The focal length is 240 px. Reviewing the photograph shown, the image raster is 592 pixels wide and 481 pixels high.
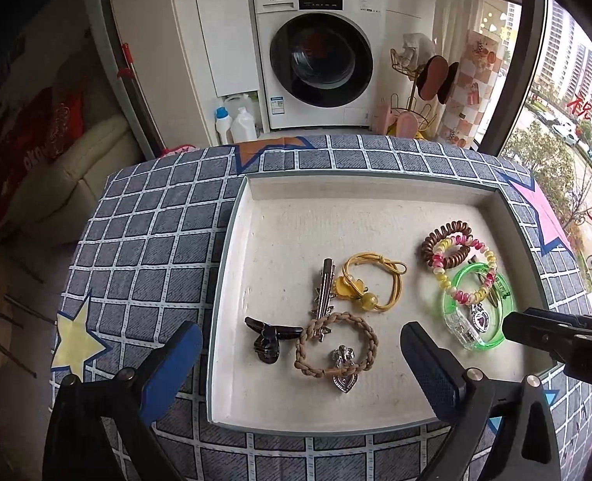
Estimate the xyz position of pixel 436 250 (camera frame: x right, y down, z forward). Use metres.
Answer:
(0.117, 0.007, 0.175)

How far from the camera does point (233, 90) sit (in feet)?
3.561

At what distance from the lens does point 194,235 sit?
9.08 inches

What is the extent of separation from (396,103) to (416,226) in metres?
1.276

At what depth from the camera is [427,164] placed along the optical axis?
274 millimetres

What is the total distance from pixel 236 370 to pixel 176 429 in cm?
7.9

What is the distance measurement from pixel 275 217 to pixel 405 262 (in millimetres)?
129

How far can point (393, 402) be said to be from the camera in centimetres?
13.2

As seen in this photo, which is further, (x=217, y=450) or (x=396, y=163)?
(x=396, y=163)

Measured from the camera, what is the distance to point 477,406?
1.73 inches

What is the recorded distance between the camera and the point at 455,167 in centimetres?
27.1

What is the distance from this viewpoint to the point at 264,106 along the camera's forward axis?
117.5 centimetres

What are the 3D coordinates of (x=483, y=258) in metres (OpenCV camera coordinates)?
(0.192, 0.015, 0.190)

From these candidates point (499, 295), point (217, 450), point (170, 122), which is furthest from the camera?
point (170, 122)

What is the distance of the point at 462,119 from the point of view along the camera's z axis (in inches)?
27.57

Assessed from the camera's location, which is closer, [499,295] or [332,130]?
[499,295]

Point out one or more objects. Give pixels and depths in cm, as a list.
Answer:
- tabletop [151, 244]: 22.8 cm

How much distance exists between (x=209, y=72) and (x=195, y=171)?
105.7cm
